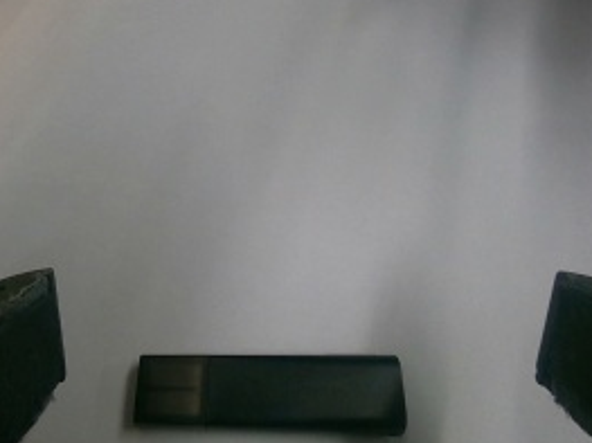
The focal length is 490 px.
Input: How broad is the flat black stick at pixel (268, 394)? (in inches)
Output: 0.6 in.
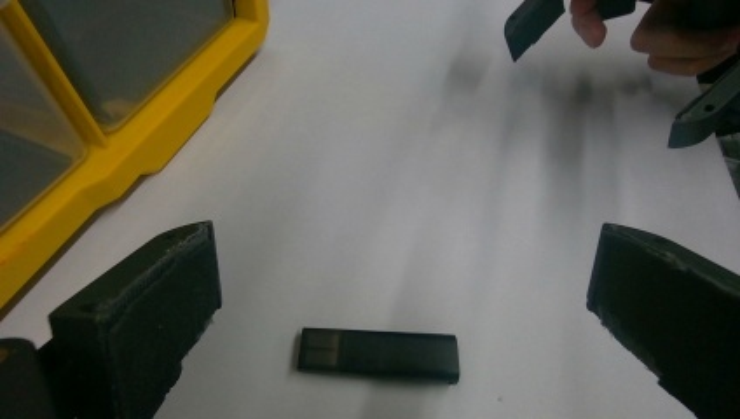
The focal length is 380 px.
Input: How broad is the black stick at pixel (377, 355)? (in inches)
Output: 0.6 in.
